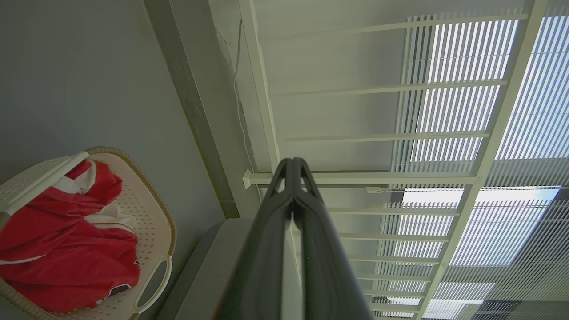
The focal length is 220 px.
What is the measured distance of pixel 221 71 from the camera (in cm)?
84.1

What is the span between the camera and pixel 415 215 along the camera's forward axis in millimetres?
1063

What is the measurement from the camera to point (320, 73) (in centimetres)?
94.5

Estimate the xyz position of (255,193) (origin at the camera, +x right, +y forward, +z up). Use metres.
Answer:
(-0.156, 1.194, -0.226)

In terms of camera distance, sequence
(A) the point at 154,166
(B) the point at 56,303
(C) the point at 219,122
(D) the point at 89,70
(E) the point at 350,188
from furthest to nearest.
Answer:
(E) the point at 350,188 > (C) the point at 219,122 > (A) the point at 154,166 > (D) the point at 89,70 > (B) the point at 56,303

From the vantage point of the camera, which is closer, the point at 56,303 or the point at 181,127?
the point at 56,303

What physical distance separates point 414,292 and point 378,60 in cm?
146.2

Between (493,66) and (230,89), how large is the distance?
965 millimetres

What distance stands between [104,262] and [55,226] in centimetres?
11.0

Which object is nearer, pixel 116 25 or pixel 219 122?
pixel 116 25

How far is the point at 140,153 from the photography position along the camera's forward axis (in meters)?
0.547

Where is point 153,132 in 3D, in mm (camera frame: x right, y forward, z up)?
(-360, 593, 55)

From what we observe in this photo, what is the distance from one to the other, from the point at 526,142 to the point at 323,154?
0.892 m

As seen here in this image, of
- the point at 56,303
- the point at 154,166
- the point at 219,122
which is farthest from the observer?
the point at 219,122

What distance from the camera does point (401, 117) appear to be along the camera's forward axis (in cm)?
83.0

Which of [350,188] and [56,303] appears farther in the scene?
[350,188]

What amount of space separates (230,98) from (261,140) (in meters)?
0.311

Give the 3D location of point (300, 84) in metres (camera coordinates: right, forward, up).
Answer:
(0.075, 0.988, 0.310)

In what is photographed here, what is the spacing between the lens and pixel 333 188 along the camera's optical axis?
3.945 feet

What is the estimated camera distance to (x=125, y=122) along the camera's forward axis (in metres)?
0.509

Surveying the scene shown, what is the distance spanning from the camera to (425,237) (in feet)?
3.610

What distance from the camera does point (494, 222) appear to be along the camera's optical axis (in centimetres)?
109.5

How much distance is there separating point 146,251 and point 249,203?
0.645m
